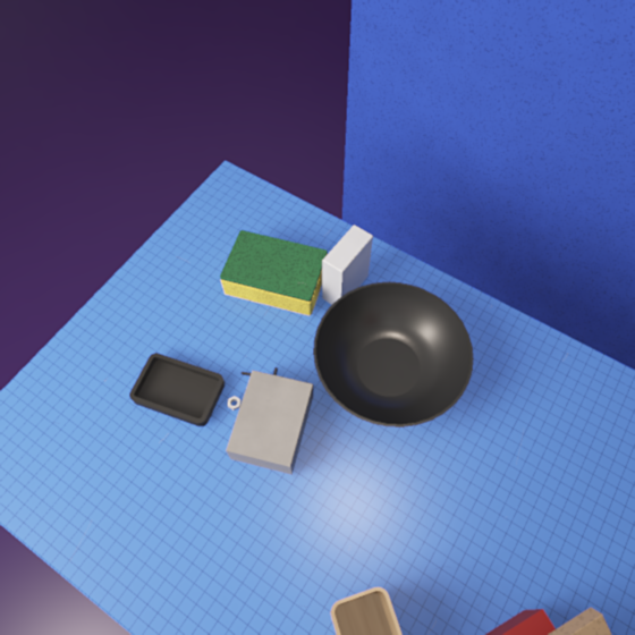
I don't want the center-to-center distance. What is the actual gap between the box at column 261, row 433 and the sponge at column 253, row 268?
roughly 10 centimetres
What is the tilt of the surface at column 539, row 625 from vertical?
roughly 90 deg
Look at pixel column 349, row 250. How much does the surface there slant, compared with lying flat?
roughly 1 deg
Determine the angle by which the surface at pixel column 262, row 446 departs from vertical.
roughly 90 deg
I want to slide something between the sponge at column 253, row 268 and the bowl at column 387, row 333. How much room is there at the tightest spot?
roughly 3 centimetres
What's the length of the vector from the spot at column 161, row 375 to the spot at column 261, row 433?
roughly 15 centimetres
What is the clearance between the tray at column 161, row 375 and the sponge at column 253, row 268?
roughly 10 centimetres
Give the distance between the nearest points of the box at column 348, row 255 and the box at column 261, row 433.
roughly 11 centimetres
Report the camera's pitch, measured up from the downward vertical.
roughly 28 deg
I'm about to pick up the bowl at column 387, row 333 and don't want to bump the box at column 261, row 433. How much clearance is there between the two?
roughly 1 centimetre
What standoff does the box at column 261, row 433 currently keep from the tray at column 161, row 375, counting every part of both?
roughly 3 centimetres
